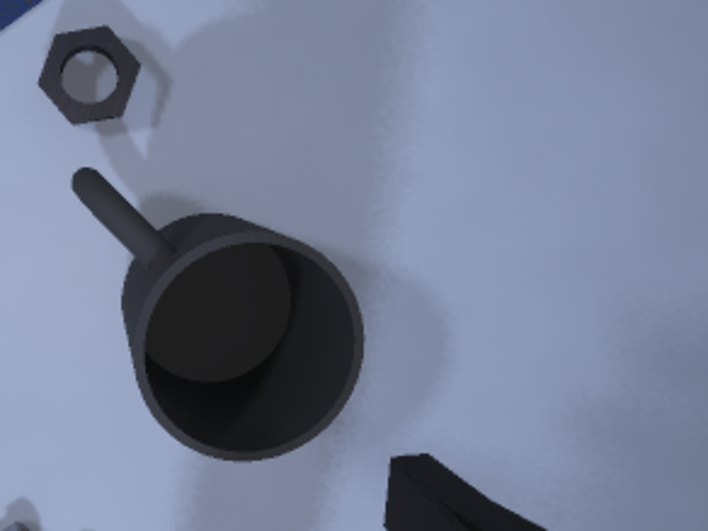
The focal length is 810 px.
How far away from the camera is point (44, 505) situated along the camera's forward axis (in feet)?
0.962

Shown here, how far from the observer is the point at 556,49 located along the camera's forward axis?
33.8 centimetres

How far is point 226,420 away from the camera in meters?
0.258

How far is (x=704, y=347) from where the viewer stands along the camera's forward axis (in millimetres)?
386

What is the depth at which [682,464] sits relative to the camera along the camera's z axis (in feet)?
1.287

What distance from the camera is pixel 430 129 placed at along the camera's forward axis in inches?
12.73

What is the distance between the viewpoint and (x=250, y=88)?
11.75 inches

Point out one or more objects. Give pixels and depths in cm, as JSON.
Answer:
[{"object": "mug", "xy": [231, 328], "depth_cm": 30.3}, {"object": "nut", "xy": [88, 44], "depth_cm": 26.1}]
